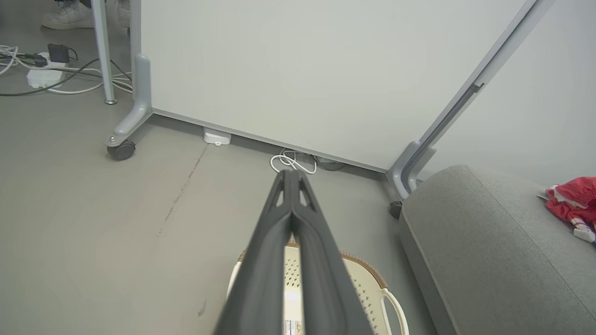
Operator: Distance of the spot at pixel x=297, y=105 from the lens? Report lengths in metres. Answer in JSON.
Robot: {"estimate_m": 0.749}
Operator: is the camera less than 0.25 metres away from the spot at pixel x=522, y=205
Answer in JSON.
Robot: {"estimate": false}
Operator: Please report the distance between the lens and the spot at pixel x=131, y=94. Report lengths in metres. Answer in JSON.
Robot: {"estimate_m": 0.881}
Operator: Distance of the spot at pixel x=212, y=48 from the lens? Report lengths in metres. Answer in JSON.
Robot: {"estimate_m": 0.630}
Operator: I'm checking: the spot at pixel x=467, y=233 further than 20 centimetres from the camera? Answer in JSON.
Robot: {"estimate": true}
